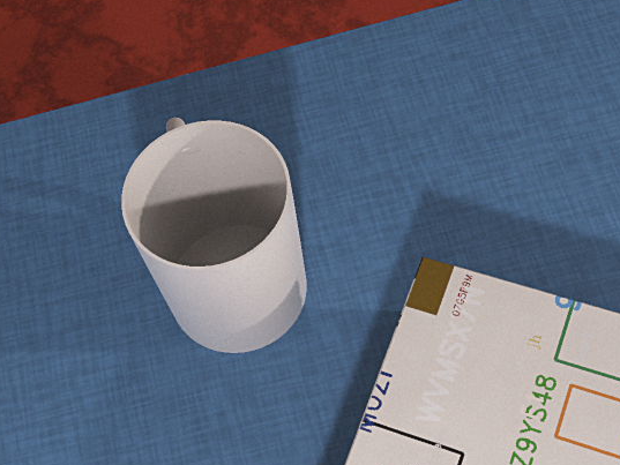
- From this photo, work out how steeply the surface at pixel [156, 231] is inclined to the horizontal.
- 89°
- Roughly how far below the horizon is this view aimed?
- 62°
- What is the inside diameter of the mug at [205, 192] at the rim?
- 78 millimetres
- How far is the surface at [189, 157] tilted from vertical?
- 1°
